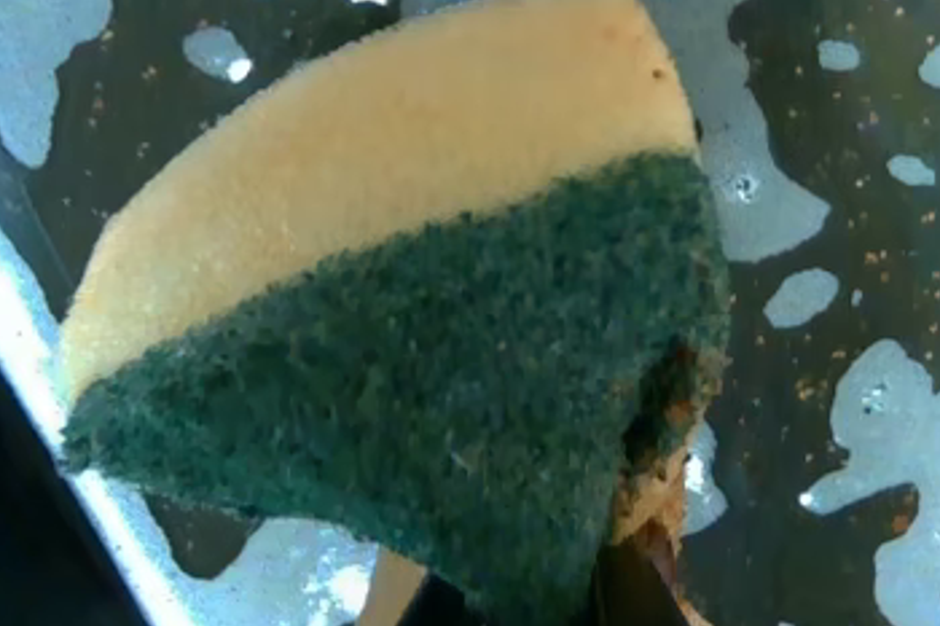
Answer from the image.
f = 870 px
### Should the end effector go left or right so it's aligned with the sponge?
left

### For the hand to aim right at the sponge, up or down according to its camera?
up

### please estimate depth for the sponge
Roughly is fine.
7 cm

